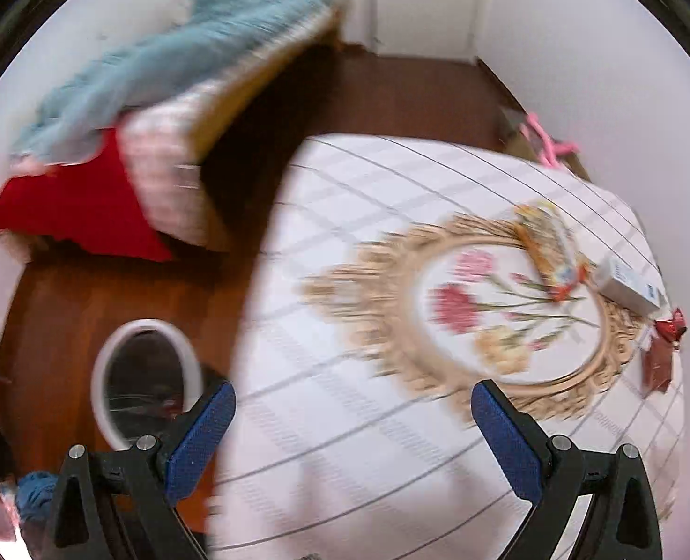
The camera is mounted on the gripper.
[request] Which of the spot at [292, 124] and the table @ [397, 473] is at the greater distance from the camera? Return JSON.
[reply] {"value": "spot at [292, 124]"}
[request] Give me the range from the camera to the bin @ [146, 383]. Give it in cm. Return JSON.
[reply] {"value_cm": 48.6}
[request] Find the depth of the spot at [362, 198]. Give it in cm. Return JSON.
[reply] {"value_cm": 30.9}
